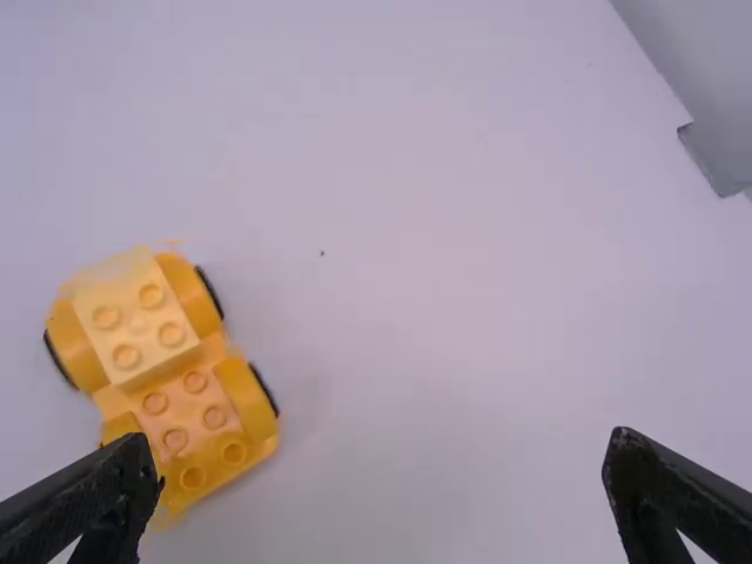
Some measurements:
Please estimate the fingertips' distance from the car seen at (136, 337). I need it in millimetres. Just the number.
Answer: 108
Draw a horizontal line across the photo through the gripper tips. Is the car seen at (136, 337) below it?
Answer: no
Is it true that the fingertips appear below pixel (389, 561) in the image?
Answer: no
